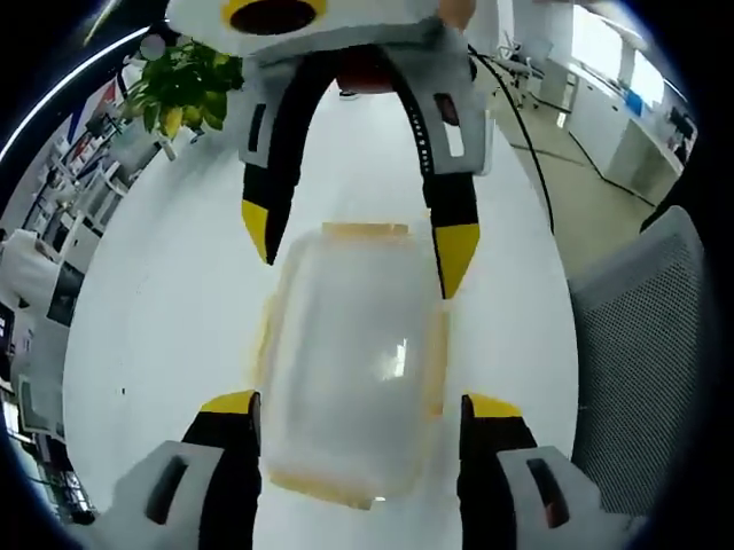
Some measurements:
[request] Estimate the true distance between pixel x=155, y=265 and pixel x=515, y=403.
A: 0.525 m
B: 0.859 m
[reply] A
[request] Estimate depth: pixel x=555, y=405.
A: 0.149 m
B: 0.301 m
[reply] A
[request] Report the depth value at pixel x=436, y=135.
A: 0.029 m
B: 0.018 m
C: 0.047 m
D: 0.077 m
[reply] D
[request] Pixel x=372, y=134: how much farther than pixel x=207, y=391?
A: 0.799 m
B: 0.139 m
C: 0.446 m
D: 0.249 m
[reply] B
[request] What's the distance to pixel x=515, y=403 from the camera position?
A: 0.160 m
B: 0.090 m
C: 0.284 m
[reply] A
